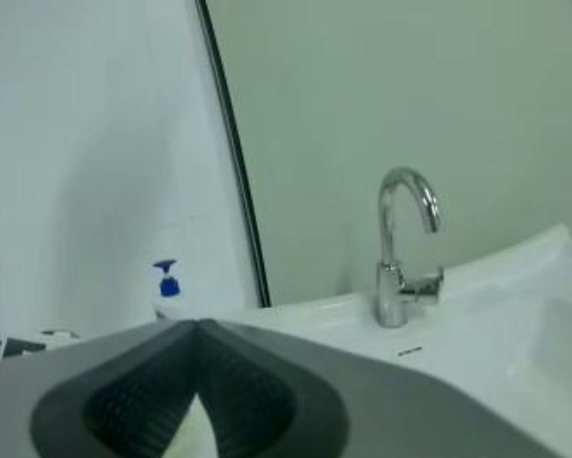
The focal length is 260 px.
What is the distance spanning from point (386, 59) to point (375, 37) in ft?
0.217

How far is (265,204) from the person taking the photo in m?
0.639

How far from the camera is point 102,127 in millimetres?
446

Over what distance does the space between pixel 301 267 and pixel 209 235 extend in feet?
0.860

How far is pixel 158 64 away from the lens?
432 millimetres

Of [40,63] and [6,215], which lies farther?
[6,215]

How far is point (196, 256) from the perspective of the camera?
501 millimetres

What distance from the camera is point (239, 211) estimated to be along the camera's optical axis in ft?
1.872

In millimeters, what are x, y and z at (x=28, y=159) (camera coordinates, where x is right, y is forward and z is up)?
(-664, 444, 169)

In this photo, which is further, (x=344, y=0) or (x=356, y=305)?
(x=344, y=0)

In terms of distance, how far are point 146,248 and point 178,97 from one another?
0.328 metres

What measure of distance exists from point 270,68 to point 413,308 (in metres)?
0.608

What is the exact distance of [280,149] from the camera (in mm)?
621

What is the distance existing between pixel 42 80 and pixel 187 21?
443mm

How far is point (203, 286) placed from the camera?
1.680 feet

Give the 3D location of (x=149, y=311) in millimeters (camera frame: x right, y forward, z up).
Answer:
(-289, 520, -196)

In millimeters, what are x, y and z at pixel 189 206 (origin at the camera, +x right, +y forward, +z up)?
(-186, 484, 42)

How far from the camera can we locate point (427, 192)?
332 mm

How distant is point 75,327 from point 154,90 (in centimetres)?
64.4

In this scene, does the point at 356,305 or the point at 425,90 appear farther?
the point at 425,90

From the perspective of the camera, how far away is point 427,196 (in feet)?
1.080
